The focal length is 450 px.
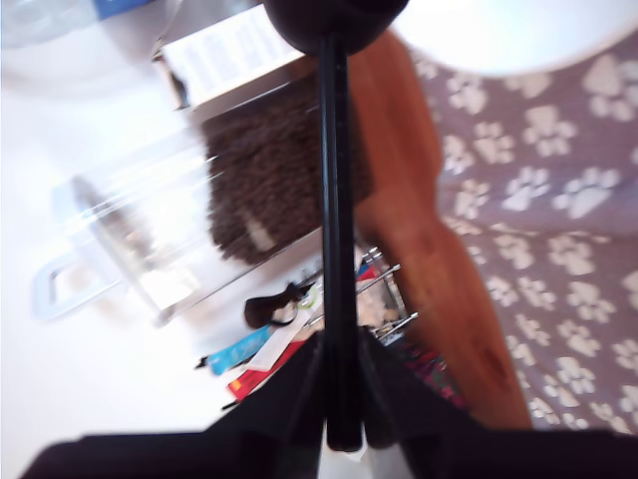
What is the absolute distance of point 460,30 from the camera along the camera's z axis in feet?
0.567

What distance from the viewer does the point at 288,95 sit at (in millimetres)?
448

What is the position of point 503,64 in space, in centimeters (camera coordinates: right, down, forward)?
(6.4, -6.5, 16.3)

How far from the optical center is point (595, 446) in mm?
54

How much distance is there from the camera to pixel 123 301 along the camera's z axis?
0.534 meters

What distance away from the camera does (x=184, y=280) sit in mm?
501

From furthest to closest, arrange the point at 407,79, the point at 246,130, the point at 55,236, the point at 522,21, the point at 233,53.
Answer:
the point at 55,236, the point at 246,130, the point at 233,53, the point at 407,79, the point at 522,21

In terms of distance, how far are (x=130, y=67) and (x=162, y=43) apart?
5.34 inches

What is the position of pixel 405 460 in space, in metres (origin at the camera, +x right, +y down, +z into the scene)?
(0.013, 0.036, 0.077)

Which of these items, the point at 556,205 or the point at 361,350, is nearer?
the point at 361,350

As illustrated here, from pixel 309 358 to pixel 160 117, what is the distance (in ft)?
1.531

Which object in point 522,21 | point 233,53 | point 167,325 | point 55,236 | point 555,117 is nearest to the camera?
point 522,21

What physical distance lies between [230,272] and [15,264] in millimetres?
224

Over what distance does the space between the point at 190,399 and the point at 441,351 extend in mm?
337

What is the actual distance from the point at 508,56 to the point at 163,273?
0.409 metres

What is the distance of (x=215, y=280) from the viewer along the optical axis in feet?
1.671

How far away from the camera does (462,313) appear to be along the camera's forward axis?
1.607 ft

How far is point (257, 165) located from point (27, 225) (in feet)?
0.840

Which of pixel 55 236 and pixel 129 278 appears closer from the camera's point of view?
pixel 129 278

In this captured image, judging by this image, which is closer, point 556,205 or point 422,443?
point 422,443

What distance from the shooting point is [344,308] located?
117mm

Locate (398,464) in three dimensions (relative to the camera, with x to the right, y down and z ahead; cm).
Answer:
(1.3, 4.0, 8.2)

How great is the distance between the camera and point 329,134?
0.426 ft
